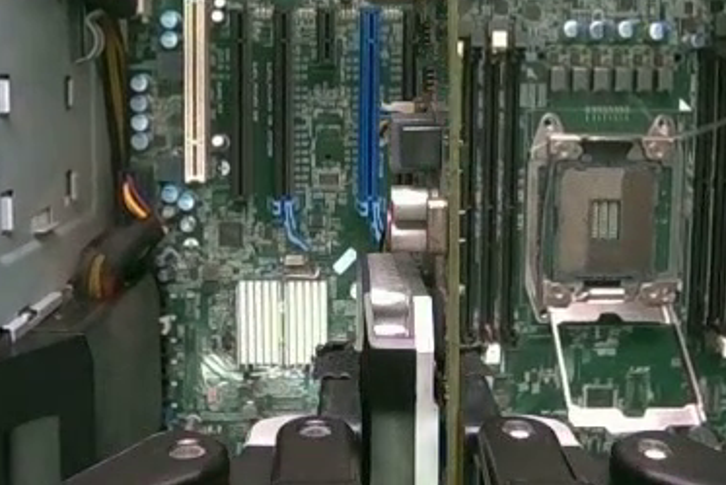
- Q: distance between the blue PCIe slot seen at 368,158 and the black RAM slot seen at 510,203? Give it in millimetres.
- 72 millimeters or so.
